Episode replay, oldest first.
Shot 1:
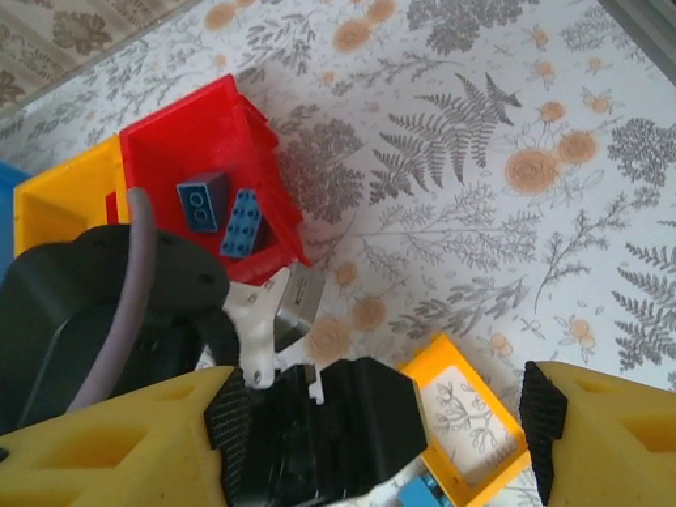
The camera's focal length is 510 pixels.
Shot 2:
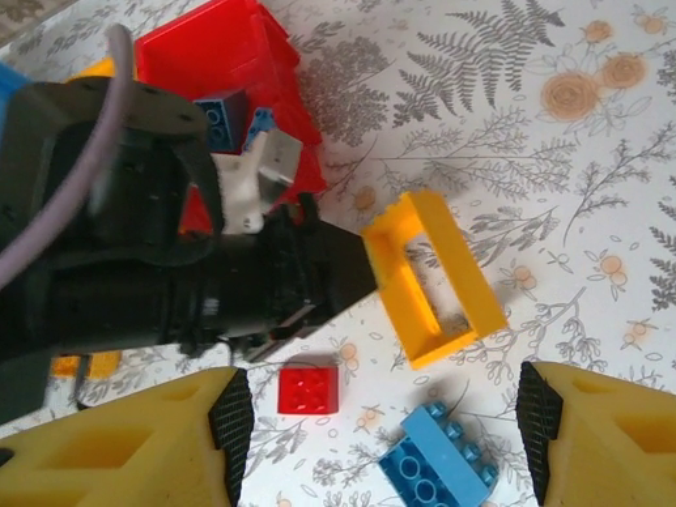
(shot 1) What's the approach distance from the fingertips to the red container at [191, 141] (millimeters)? 401
